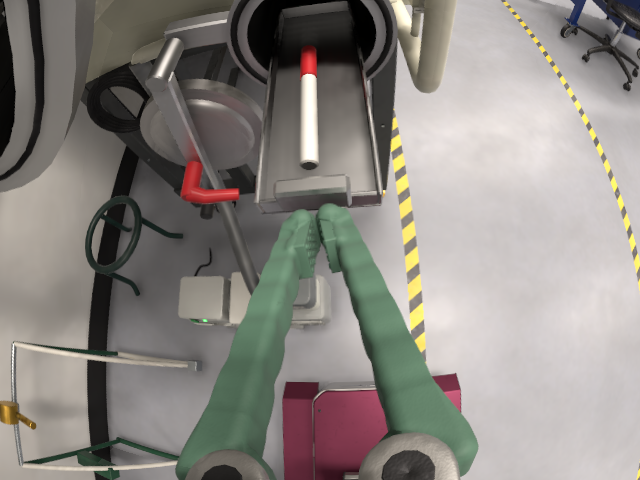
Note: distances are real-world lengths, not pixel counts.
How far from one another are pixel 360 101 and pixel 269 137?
0.253ft

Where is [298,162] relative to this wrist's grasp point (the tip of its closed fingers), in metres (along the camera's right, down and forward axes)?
(-0.014, -0.049, 0.039)

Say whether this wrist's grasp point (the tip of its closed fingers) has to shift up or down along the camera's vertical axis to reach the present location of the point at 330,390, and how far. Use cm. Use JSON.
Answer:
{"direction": "down", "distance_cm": 40.7}

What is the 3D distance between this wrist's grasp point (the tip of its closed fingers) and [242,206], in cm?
115.3

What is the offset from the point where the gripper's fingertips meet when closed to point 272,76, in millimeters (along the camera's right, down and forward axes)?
(-39, -133, 60)

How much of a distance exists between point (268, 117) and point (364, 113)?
0.241ft

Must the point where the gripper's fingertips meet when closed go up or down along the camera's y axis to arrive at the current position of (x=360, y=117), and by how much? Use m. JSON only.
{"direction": "up", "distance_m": 0.086}

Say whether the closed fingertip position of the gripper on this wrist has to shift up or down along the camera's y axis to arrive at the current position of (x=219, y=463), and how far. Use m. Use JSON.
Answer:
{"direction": "down", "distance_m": 0.051}

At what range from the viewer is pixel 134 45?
17.91 inches

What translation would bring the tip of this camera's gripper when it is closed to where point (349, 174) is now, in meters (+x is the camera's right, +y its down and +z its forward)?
(0.021, -0.038, 0.030)

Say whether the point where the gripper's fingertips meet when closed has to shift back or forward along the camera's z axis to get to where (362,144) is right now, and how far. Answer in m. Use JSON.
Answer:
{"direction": "forward", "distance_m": 0.036}

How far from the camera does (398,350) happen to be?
0.071 metres

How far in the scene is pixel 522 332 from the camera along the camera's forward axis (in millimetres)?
932

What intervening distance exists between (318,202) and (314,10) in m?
0.256

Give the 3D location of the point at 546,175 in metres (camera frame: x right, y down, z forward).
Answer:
(1.034, -0.294, 1.113)

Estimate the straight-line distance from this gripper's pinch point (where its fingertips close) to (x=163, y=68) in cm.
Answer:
16.6

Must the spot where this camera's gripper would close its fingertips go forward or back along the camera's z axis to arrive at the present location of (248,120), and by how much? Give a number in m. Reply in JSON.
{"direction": "forward", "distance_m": 0.114}

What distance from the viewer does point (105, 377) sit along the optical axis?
109.1 centimetres

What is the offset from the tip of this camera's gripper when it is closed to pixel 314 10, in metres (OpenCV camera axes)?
(-0.005, -0.249, 0.101)

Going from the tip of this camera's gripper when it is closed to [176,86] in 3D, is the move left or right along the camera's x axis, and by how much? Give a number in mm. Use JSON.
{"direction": "left", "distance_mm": 111}
